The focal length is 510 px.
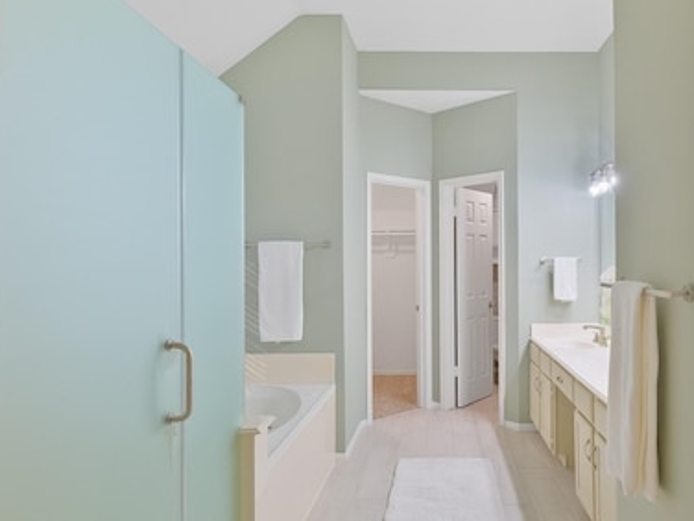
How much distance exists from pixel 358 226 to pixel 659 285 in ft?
9.09

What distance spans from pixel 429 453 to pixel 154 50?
2.93m

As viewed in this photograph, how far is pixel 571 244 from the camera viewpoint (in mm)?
3784

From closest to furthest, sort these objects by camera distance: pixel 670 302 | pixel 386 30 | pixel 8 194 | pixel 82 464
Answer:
pixel 8 194
pixel 82 464
pixel 670 302
pixel 386 30

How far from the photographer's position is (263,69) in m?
3.71

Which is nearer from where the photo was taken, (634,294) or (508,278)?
(634,294)

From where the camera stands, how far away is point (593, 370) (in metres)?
2.53

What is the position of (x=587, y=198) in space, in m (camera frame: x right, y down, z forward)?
(1.91, -0.49, 3.76)

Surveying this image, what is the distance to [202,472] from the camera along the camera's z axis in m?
1.62

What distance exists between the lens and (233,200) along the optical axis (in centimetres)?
188

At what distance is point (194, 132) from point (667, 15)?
1409mm

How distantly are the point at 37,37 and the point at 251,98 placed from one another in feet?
9.36

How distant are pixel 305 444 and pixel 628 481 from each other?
169 centimetres

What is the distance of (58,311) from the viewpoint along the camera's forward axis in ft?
3.35

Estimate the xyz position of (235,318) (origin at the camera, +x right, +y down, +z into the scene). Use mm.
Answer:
(-364, 200, 1881)

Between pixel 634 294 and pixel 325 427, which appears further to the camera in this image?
pixel 325 427

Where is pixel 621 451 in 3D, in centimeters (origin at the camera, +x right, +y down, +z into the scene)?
(86, 60, 148)

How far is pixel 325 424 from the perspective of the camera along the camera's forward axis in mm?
3211

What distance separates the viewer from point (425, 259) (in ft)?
14.7

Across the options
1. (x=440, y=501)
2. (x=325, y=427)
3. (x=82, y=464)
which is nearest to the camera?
(x=82, y=464)

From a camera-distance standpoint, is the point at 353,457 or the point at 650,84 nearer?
the point at 650,84

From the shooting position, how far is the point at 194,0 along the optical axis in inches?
116

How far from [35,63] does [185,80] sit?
0.57m
